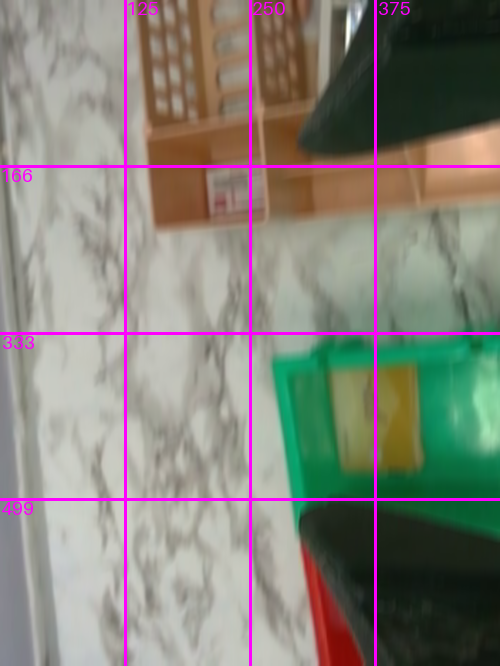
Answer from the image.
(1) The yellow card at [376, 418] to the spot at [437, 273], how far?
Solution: 10.8 centimeters.
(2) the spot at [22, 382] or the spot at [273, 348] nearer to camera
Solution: The spot at [273, 348].
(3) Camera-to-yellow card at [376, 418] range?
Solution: 43.6 centimeters.
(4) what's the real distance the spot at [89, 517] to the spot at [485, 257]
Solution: 42.4 centimeters.
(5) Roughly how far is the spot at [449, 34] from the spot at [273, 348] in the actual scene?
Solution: 40.0 centimeters.
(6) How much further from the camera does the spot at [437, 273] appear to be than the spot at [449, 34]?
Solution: 33.5 centimeters.
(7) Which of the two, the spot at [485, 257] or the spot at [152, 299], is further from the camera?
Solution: The spot at [152, 299].
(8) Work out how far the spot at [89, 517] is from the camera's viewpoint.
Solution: 58.9 centimeters.
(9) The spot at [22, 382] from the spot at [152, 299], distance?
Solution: 18.0 centimeters.
